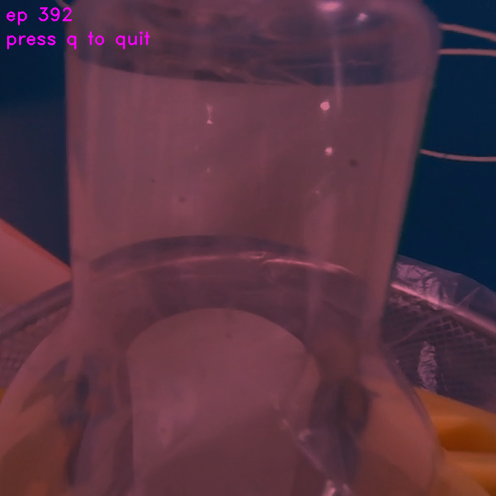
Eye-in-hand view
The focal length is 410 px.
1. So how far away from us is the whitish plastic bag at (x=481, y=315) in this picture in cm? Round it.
16 cm
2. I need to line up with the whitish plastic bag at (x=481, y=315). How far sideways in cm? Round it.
Right: 11 cm
